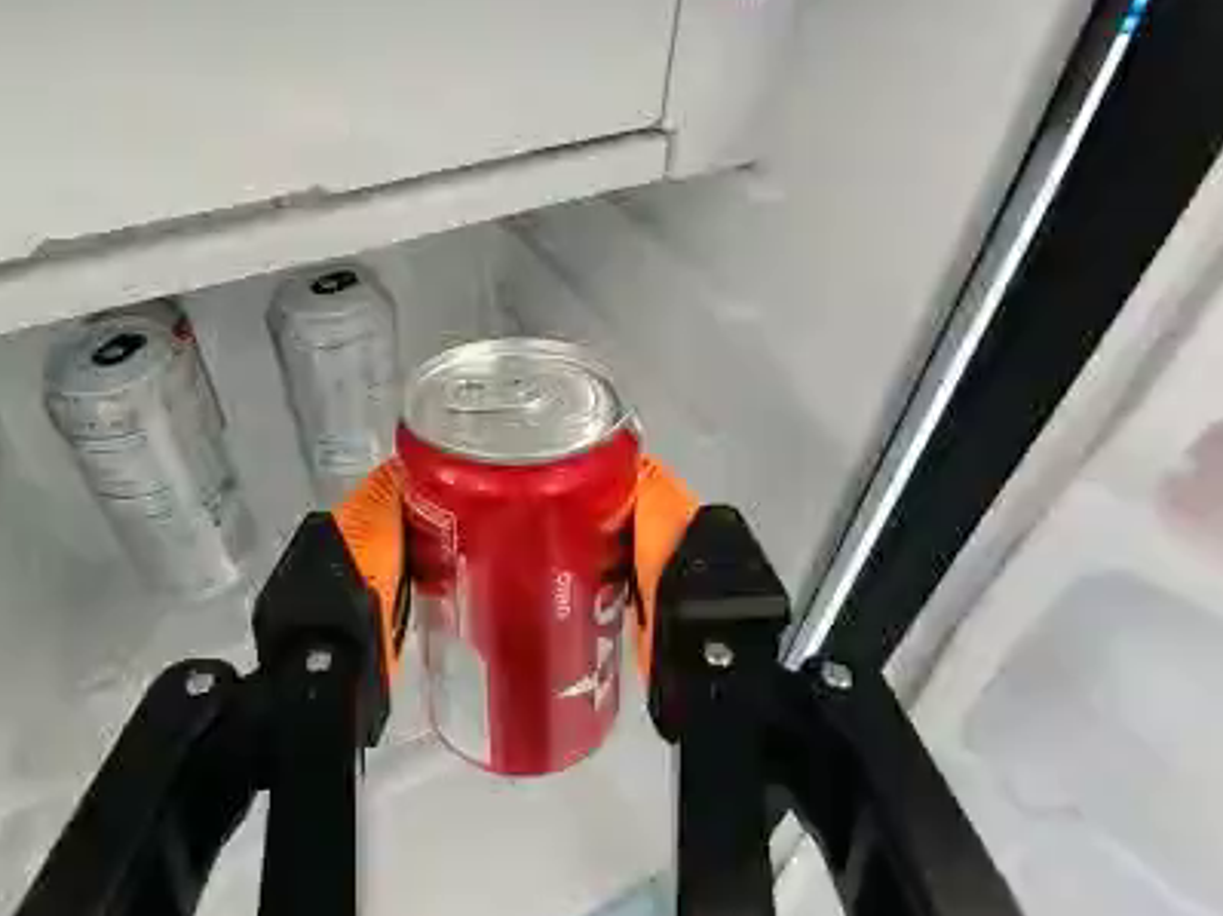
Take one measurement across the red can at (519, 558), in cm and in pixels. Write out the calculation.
Real size: about 11.3 cm
Opposite edges: (519, 338), (519, 773)
Size in pixels = 773 - 338 = 435 px
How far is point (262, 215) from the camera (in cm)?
22.6
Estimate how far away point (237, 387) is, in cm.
53.1
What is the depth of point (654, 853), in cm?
63.7
